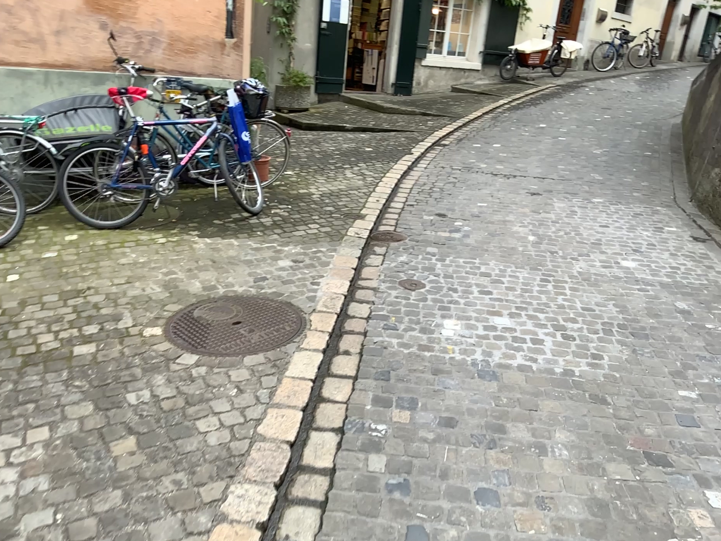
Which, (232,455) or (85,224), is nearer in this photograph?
(232,455)

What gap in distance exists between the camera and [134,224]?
476cm

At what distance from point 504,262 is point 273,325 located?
1.96 metres

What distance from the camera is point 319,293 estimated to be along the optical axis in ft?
12.0

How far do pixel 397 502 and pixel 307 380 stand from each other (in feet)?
2.59

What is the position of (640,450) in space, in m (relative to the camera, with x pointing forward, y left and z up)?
(2.49, -1.12, -0.72)

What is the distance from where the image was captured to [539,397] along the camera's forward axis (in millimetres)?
2807

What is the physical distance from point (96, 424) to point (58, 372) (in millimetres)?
494

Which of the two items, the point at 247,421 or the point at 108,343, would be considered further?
the point at 108,343

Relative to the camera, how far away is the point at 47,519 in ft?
6.38

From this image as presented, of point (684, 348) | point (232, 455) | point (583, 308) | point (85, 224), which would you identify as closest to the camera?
point (232, 455)

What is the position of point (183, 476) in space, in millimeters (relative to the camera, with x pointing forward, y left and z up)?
(2138, 617, -716)

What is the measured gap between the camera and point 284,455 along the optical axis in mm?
2276

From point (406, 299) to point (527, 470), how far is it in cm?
159

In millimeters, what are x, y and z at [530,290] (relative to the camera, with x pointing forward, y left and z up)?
(3986, -1097, -132)

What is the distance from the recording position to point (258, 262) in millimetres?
4122

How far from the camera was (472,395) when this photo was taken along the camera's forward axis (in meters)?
2.80

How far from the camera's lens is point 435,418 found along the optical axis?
8.59 feet

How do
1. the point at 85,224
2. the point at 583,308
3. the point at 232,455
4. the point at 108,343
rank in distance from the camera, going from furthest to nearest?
the point at 85,224, the point at 583,308, the point at 108,343, the point at 232,455

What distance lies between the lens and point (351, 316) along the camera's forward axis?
3.49m

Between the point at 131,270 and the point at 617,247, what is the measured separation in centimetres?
363

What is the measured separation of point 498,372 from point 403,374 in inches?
18.7
